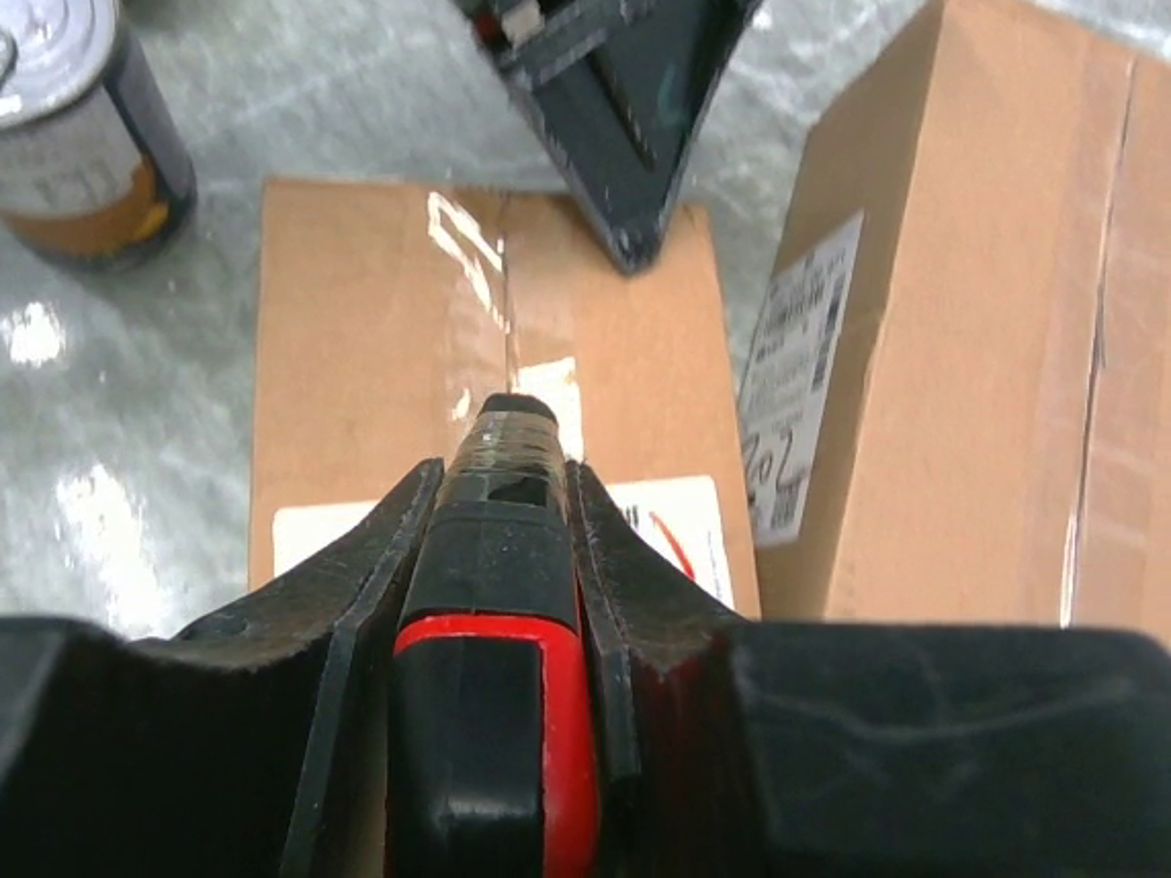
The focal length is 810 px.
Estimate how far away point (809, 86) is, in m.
0.410
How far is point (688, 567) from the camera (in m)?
0.240
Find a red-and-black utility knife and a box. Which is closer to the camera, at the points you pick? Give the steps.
Red-and-black utility knife: pixel (490, 719), depth ≈ 7.3 cm
Box: pixel (414, 299), depth ≈ 24.5 cm
Comparison: 7.3 < 24.5
Closer to the camera: red-and-black utility knife
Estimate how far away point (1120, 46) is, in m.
0.309
